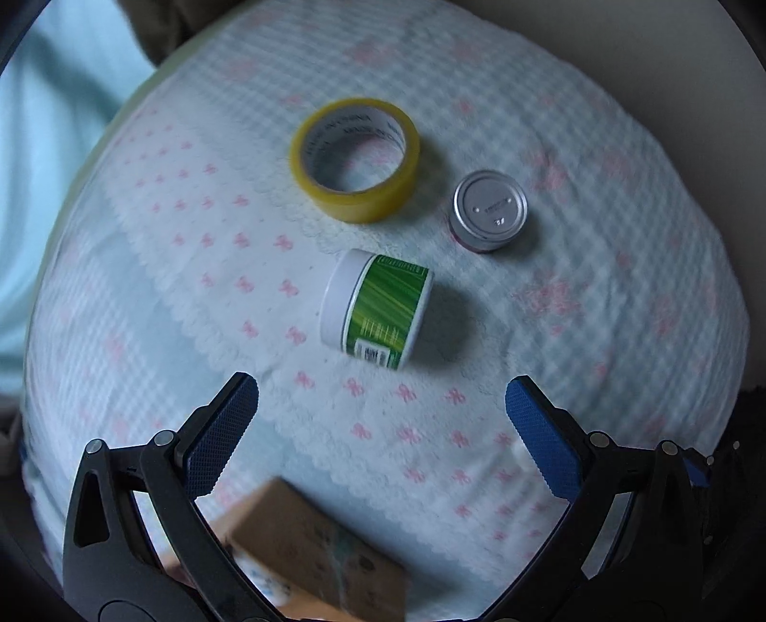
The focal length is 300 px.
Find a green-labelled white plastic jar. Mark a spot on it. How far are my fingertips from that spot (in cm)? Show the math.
Where the fingertips would meet: at (383, 370), depth ≈ 13.1 cm
Green-labelled white plastic jar: at (377, 310), depth ≈ 15.3 cm
Ahead = object depth - fingertip depth = 15.3 - 13.1 = 2.2 cm
Right of the fingertips ≈ -0.3 cm
Down from the fingertips ≈ -2.6 cm
Straight-line distance = √(ahead² + right² + down²) = √(2.2² + (-0.3)² + (-2.6)²) = 3.4 cm
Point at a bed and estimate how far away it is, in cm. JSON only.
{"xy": [599, 306], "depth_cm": 19.7}
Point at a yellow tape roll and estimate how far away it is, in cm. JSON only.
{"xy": [356, 160], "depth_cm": 22.1}
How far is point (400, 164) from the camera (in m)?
0.182
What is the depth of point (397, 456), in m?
0.205
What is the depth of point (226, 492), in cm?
20.9
